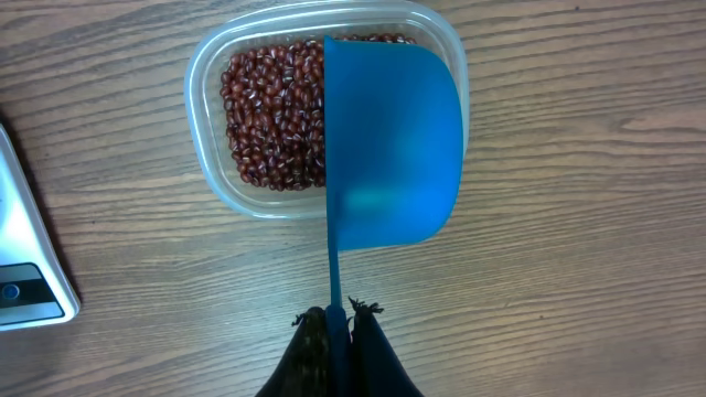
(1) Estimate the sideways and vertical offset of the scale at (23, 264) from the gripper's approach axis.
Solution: left by 247 millimetres, down by 86 millimetres
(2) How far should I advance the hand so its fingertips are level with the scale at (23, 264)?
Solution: roughly 148 millimetres
